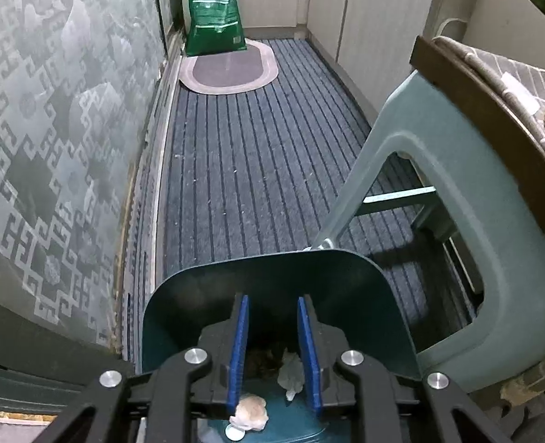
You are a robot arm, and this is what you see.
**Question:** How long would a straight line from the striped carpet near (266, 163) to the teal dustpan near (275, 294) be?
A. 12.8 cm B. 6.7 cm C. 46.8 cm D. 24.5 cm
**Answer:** C

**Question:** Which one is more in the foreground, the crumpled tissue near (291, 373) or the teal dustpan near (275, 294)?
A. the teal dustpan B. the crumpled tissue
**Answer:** A

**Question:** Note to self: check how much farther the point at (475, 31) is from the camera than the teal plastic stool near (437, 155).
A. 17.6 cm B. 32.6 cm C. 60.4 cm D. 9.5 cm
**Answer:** A

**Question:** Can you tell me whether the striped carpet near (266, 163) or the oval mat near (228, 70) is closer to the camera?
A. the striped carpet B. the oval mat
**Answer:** A

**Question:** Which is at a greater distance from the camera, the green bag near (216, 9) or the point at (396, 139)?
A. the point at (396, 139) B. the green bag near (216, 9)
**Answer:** B

